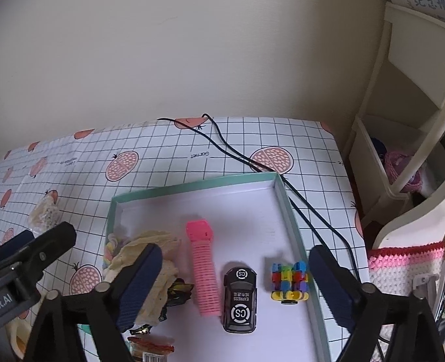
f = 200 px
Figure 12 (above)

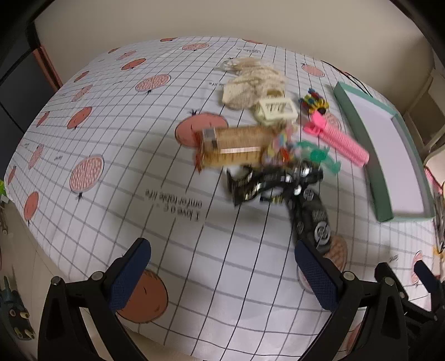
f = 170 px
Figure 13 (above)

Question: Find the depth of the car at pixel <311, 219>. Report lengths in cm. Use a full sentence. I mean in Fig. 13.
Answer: From where the picture was taken, the car at pixel <311, 219> is about 13.6 cm away.

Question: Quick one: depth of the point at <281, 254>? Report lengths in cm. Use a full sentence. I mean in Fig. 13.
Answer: The range from the camera to the point at <281, 254> is 15.0 cm.

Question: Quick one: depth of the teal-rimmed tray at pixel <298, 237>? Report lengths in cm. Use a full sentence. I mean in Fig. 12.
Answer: The image puts the teal-rimmed tray at pixel <298, 237> at a depth of 20.2 cm.

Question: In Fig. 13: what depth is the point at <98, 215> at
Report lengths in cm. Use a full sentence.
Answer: The camera sees the point at <98, 215> at a depth of 16.3 cm.

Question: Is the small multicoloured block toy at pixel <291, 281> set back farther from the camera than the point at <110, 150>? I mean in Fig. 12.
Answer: no

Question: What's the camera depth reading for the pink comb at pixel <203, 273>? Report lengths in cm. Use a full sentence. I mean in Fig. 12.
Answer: The pink comb at pixel <203, 273> lies at roughly 18.8 cm from the camera.

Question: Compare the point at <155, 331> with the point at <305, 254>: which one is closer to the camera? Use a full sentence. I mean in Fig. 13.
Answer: When the point at <155, 331> and the point at <305, 254> are compared by distance to the camera, the closer is the point at <305, 254>.

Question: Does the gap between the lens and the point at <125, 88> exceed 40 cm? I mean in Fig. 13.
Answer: no

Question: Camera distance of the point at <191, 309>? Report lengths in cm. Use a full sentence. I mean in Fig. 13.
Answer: The camera is separated from the point at <191, 309> by 12.9 cm.

